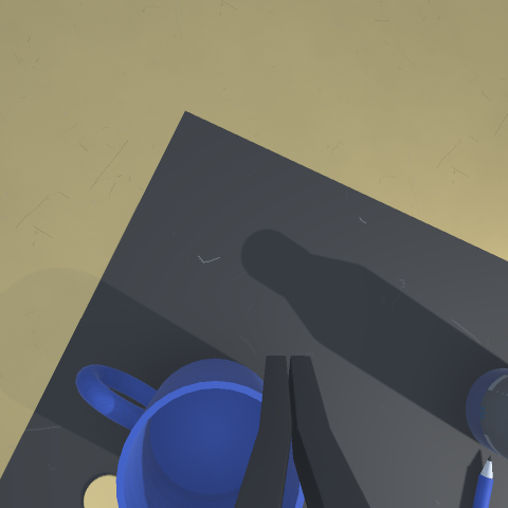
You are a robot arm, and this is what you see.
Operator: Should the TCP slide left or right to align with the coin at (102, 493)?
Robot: left
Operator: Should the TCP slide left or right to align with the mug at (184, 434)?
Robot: left
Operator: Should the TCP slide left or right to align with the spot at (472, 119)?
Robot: right
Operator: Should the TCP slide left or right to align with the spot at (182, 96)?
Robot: left
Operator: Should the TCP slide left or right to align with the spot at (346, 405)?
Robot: right
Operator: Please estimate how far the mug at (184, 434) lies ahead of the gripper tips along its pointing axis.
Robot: 71 mm ahead.
